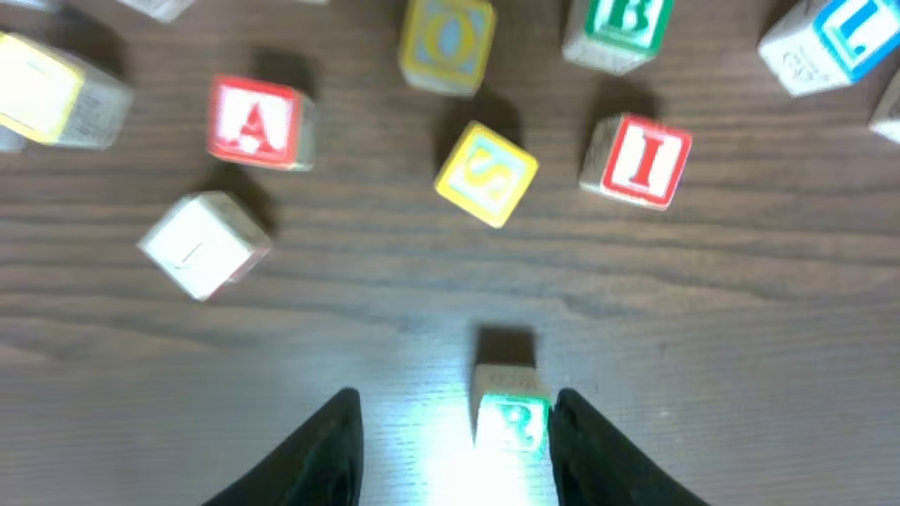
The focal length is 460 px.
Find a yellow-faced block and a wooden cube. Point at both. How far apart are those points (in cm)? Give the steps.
Yellow-faced block: pixel (42, 82), depth ≈ 16.1 cm
Wooden cube: pixel (447, 33), depth ≈ 16.5 cm
Gap in the image plane ≈ 14.5 cm
Depth gap = 16.5 - 16.1 = 0.4 cm
Total distance = √(gap in the image plane² + depth gap²) = √(14.5² + 0.4²) = 14.5 cm
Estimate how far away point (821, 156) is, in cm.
21.0
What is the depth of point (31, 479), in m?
0.219
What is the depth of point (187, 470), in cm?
22.2
